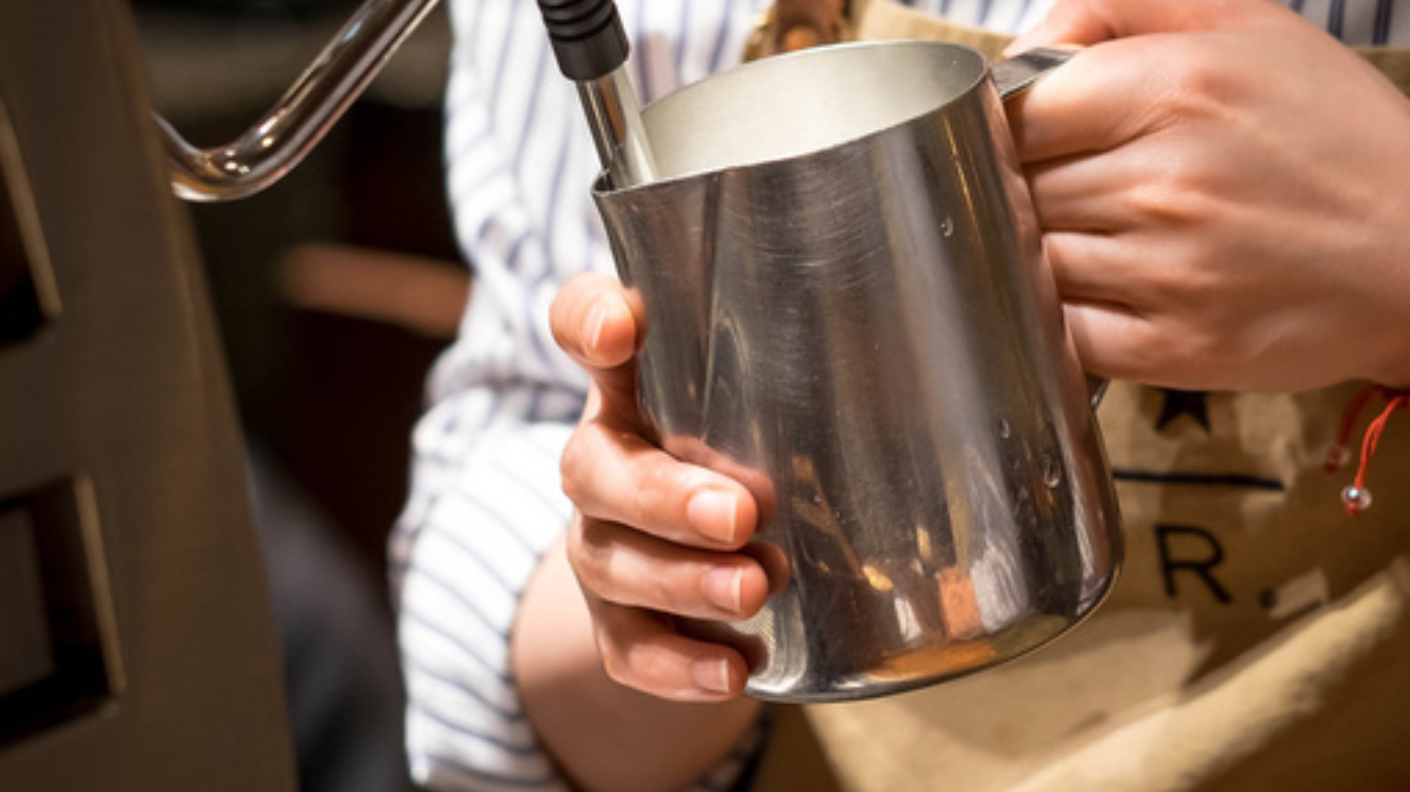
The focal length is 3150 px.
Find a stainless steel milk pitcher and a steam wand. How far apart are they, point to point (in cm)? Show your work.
Stainless steel milk pitcher: pixel (868, 364), depth ~ 55.7 cm
Steam wand: pixel (408, 6), depth ~ 52.0 cm
Difference across the image ~ 9.6 cm
Depth difference = 55.7 - 52.0 = 3.7 cm
Total distance = sqrt(difference across the image**2 + depth difference**2) = sqrt(9.6**2 + 3.7**2) = 10.3 cm
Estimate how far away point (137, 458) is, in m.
0.47
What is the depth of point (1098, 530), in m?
0.59
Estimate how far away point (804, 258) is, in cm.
55.0
